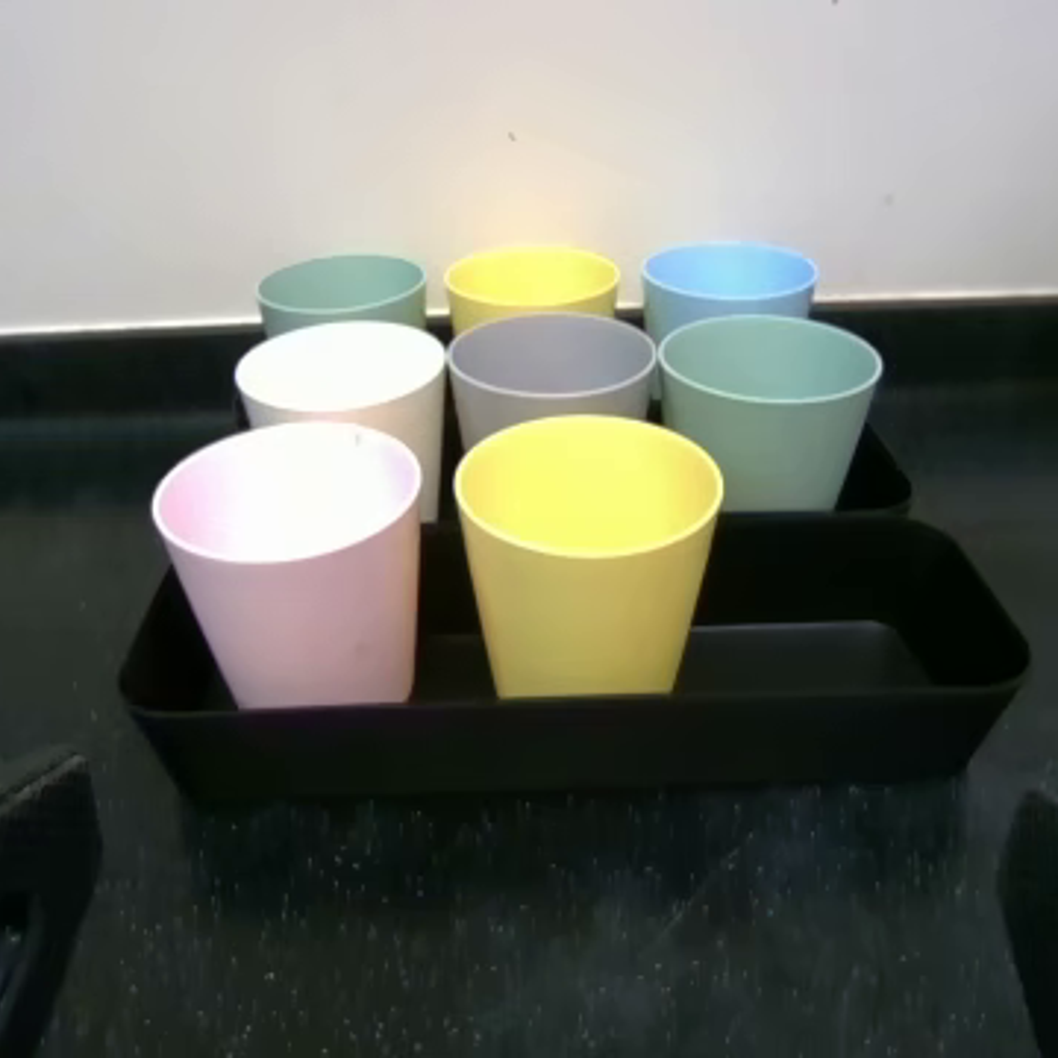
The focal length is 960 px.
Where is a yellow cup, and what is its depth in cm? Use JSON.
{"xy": [589, 489], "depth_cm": 30.5}
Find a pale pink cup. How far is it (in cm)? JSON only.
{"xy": [289, 527], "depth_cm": 30.8}
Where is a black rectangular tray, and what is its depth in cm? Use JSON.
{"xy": [856, 659], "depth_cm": 32.9}
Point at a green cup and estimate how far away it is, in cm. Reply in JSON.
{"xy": [360, 283], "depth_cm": 48.8}
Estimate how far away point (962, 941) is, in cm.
24.1
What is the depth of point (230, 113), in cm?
46.2
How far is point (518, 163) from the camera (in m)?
0.477
